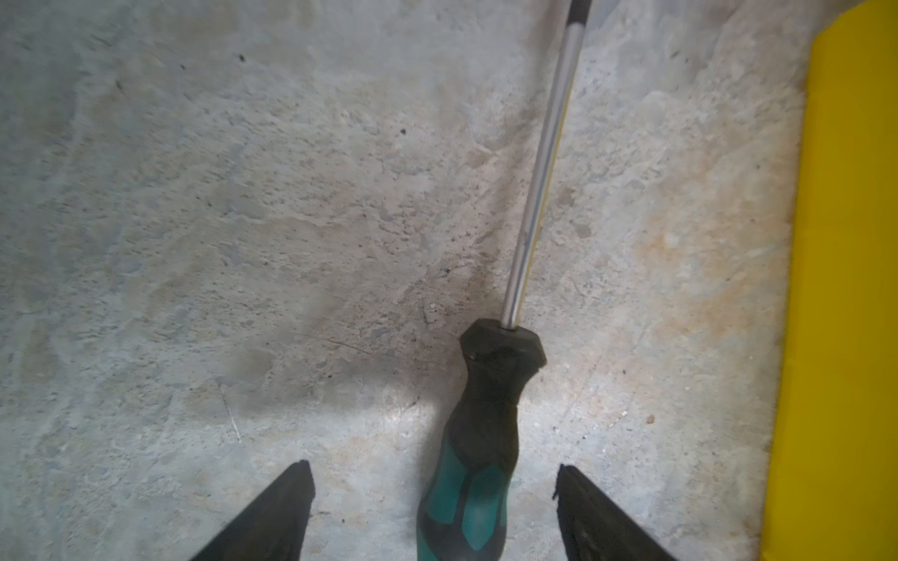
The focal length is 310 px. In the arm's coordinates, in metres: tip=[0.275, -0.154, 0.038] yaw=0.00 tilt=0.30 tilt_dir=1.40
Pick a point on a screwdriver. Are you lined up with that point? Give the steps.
Screwdriver: pixel (481, 462)
Spot straight below the gripper: (433, 410)
Error right in the picture: about 0.015 m
Error up in the picture: about -0.005 m
Picture right, in the arm's axes = (cos(yaw), sin(yaw)) = (cos(0.00), sin(0.00)) = (1.000, 0.000)
Picture up, in the arm's axes = (-sin(yaw), cos(yaw)) = (0.000, 1.000)
Move = error right * picture right + error up * picture up = 0.015 * (1.000, 0.000) + (-0.005) * (0.000, 1.000) = (0.015, -0.005) m
New position = tip + move = (0.275, -0.154) + (0.015, -0.005) = (0.290, -0.159) m
Distance to move = sqrt(0.015^2 + (-0.005)^2) = 0.016 m
Lined up (within 0.02 m)? 0.016 < 0.02, so yes
